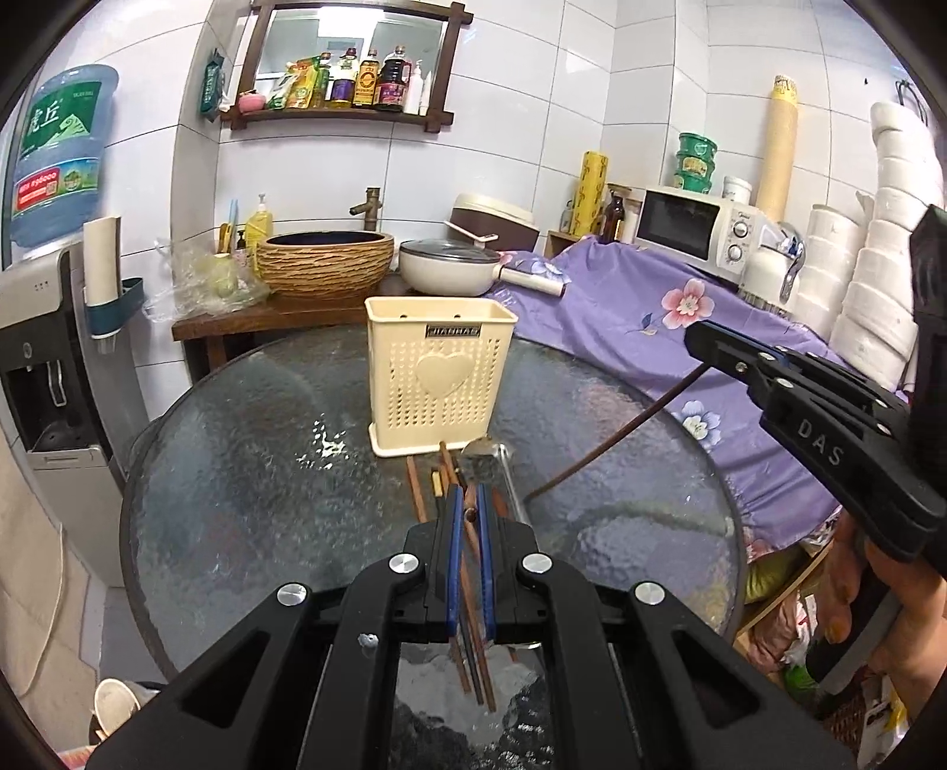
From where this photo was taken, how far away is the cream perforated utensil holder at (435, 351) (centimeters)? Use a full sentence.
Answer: Relative to the camera, the cream perforated utensil holder at (435, 351) sits at a depth of 34.0 cm.
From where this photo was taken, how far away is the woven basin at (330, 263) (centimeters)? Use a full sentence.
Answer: Relative to the camera, the woven basin at (330, 263) sits at a depth of 75.5 cm.
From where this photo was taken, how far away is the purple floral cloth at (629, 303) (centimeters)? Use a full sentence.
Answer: Relative to the camera, the purple floral cloth at (629, 303) sits at a depth of 99.9 cm.
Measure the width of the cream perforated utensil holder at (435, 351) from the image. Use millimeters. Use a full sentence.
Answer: The cream perforated utensil holder at (435, 351) is roughly 136 mm across.
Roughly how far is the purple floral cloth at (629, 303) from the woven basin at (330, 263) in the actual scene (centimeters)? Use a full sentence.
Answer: From the purple floral cloth at (629, 303) to the woven basin at (330, 263) it is 83.9 cm.
